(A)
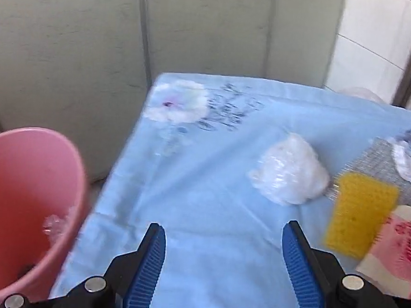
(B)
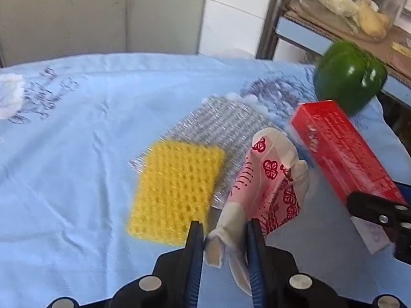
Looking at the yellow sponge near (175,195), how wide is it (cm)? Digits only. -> 5.5
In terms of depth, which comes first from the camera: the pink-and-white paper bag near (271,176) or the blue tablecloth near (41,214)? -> pink-and-white paper bag
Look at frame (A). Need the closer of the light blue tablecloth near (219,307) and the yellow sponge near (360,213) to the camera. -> light blue tablecloth
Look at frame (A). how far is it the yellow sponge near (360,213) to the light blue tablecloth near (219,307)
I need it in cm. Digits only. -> 14.1
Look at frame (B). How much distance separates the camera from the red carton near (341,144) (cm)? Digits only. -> 22.0
